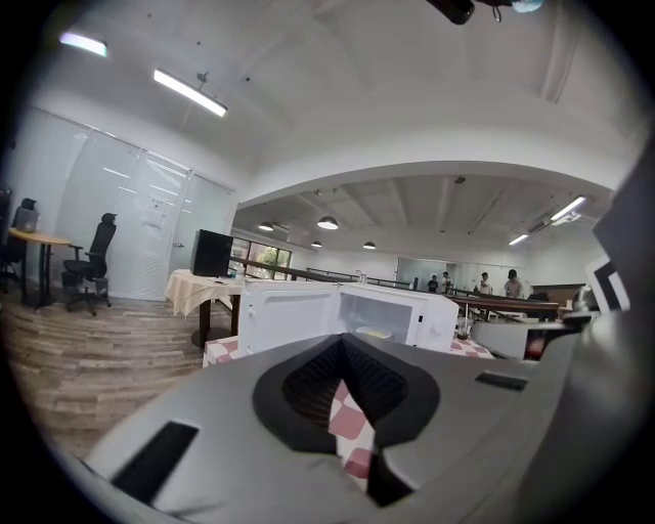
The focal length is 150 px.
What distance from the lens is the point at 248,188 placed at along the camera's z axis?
109.91 inches

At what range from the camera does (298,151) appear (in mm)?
2109

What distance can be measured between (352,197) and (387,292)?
3.667 metres

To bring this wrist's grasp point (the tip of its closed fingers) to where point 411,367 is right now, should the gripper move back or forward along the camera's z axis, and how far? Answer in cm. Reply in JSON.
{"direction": "back", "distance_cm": 5.1}

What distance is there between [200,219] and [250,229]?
6.721ft

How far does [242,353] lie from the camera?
1.039ft

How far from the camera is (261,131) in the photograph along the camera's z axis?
91.84 inches

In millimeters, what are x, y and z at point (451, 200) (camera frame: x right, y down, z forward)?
(2766, -1399, 2915)

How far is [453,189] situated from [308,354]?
390.9 cm

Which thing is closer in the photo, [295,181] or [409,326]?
[409,326]

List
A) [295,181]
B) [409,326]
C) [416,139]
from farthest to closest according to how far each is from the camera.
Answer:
[295,181] → [416,139] → [409,326]

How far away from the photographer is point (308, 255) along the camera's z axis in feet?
16.543

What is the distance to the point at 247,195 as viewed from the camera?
9.032 ft

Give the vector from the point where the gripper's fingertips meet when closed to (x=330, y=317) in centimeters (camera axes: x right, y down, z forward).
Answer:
(-1.6, 17.2, 47.3)

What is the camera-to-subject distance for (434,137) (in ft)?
3.574

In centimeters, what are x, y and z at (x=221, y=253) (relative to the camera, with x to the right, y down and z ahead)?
(-122.3, -7.9, 149.6)

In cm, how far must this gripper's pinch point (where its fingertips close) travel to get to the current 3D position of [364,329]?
60.5

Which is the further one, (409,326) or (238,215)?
(238,215)

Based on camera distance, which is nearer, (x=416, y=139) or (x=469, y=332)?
(x=469, y=332)

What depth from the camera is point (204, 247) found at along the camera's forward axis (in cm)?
134.3

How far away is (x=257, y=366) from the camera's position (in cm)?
6.1

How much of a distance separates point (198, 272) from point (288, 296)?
1577mm

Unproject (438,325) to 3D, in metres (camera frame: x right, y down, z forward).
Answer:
(0.319, 0.197, 0.390)

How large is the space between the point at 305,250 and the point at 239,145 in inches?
135.66

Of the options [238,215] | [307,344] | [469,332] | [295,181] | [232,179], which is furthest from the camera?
[238,215]

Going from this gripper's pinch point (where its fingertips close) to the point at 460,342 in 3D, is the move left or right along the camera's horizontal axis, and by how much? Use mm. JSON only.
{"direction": "right", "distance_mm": 685}

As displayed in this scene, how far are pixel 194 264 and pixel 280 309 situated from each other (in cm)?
155.9
